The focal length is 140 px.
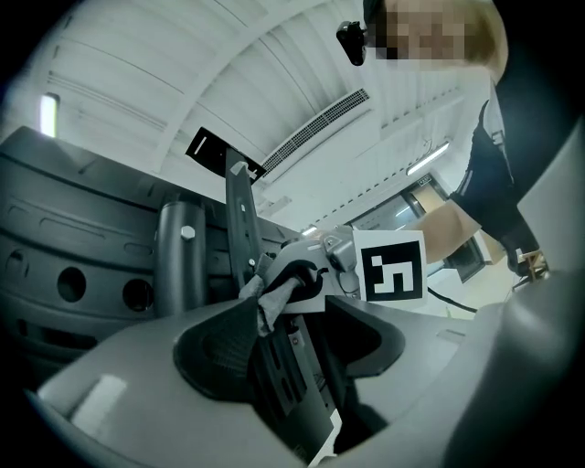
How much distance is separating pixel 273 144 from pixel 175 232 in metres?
1.678

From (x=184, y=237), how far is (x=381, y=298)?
0.177 metres

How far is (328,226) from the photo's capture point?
12.586 ft

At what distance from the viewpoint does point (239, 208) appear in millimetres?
257

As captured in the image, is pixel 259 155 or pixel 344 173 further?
pixel 344 173

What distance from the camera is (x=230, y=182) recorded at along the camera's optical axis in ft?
0.895

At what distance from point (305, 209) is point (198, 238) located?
2.957m

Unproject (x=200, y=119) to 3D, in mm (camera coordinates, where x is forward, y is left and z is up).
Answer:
(919, 834, 1029)

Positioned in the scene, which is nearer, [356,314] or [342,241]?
[356,314]

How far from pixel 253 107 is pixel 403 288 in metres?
1.580

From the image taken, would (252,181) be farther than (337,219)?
No

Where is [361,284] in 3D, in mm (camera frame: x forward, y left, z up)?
(109, -61, -47)

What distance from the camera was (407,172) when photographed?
1972mm

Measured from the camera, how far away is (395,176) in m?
2.786

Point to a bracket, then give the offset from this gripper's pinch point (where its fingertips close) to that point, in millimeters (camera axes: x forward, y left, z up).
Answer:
(240, 228), offset (123, 97, 58)

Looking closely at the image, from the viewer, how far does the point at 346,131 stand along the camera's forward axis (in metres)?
1.196

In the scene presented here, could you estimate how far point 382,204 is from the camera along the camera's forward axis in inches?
132.32

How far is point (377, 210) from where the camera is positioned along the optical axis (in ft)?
11.268
